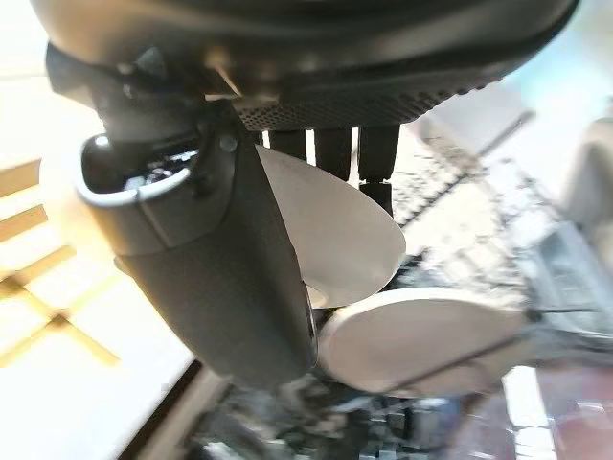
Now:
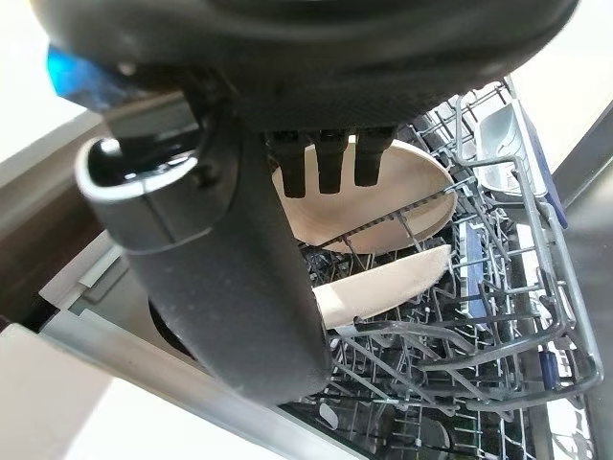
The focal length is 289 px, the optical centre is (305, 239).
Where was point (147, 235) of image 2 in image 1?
on the gripper
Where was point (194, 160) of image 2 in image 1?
moved
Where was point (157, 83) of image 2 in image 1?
on the gripper
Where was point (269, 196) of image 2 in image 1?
on the gripper
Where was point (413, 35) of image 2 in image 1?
on the gripper
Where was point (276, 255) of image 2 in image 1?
on the gripper
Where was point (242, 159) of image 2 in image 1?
on the gripper
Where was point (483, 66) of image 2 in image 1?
on the gripper
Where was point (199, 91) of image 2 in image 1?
on the gripper
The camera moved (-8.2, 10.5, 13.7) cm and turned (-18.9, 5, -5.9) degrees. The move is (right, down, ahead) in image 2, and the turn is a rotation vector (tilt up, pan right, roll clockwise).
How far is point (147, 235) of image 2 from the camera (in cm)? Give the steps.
Match in image 1: it moves with the camera, so can't triangulate
Depth ≈ 5.4 cm
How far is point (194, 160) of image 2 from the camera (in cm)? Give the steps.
Match in image 1: it moved, so can't triangulate
Depth ≈ 4.9 cm
